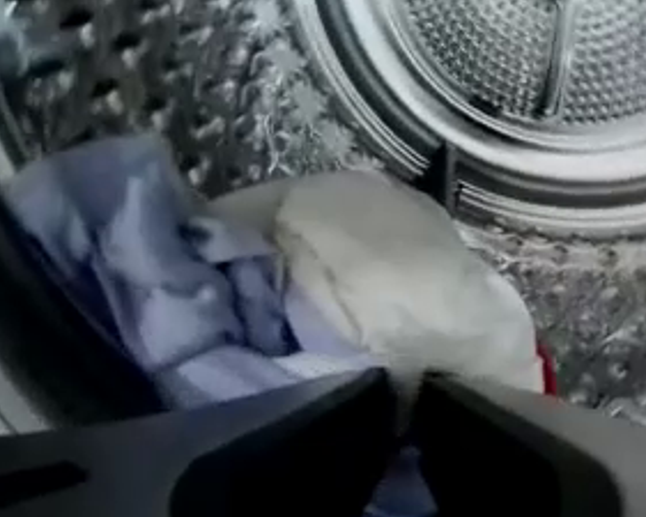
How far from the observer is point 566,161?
0.951 ft

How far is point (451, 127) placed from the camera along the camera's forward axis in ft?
1.109

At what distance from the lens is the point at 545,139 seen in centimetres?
29.8

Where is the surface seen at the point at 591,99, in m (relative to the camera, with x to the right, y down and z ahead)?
(0.267, -0.156, 0.257)

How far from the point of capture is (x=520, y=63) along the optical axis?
0.281 meters

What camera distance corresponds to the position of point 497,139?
0.323 m

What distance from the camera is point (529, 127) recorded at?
12.01 inches

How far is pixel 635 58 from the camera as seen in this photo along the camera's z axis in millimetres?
211

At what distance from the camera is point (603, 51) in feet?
0.744

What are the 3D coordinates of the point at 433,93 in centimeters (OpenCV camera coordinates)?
(11.7, -18.2, 33.8)
